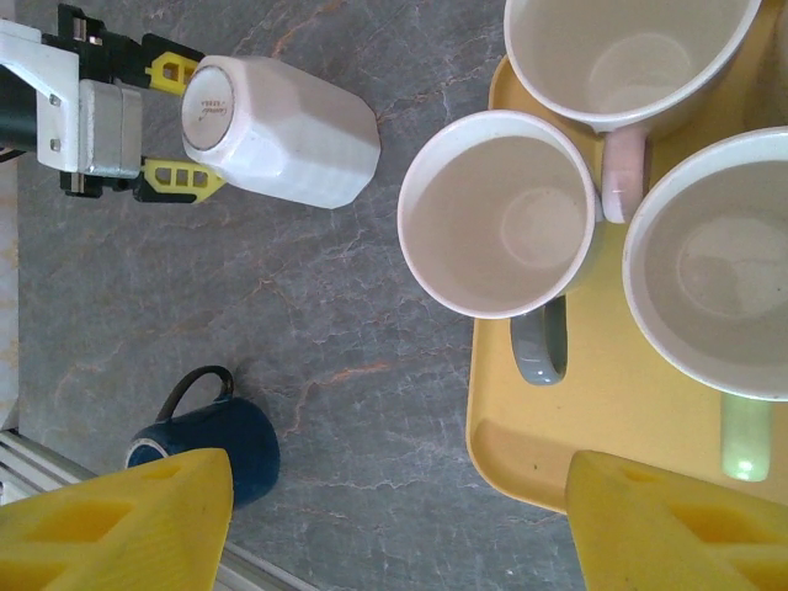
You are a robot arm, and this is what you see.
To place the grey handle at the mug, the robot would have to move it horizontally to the left in the image.
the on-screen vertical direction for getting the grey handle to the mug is up
